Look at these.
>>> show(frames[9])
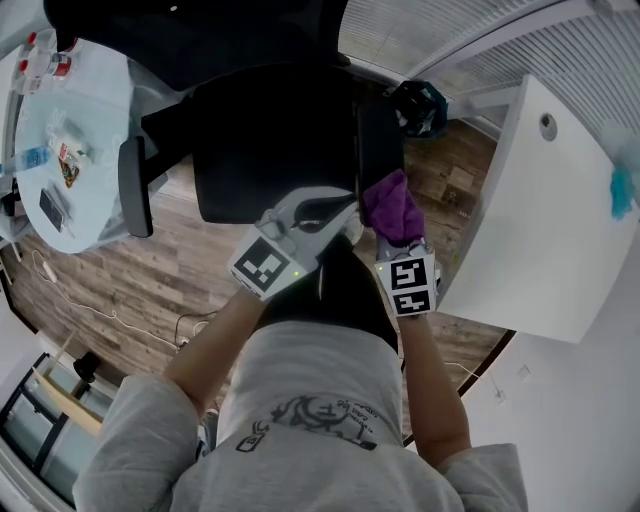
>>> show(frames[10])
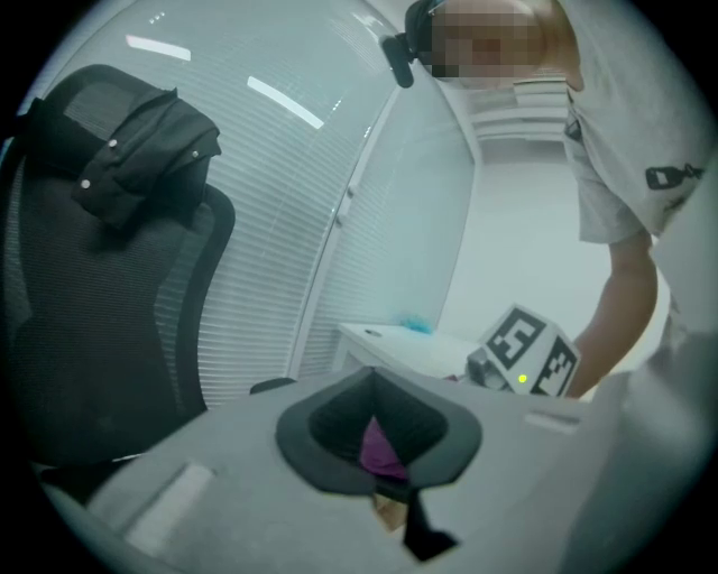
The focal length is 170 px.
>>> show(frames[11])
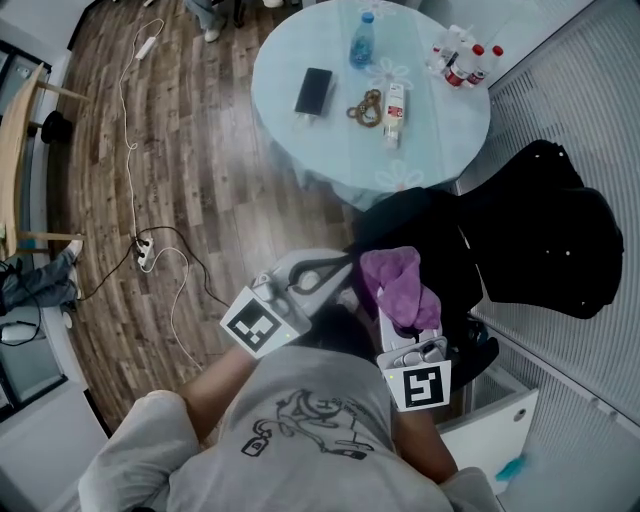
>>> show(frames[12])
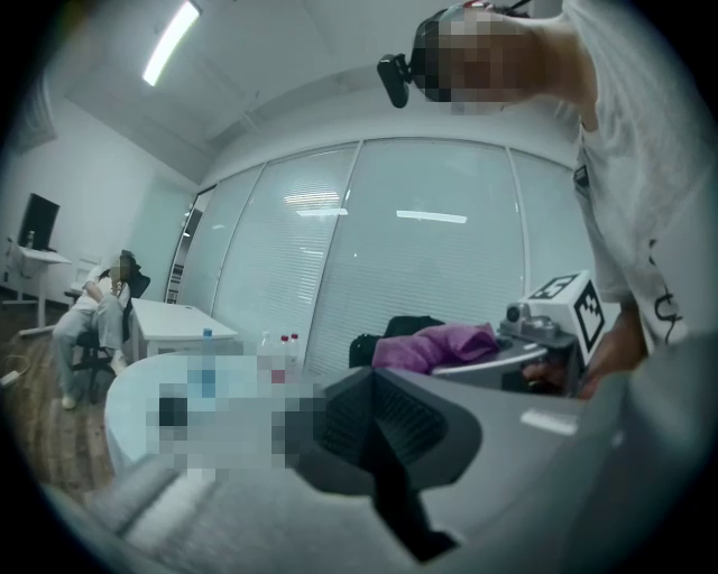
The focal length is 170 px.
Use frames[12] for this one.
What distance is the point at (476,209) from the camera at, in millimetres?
822
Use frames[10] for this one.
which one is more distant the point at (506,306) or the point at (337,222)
point at (506,306)
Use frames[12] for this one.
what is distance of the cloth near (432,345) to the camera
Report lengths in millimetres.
141
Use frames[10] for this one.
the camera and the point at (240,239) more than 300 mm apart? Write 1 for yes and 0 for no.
1
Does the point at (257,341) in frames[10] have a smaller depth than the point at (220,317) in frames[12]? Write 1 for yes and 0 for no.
1
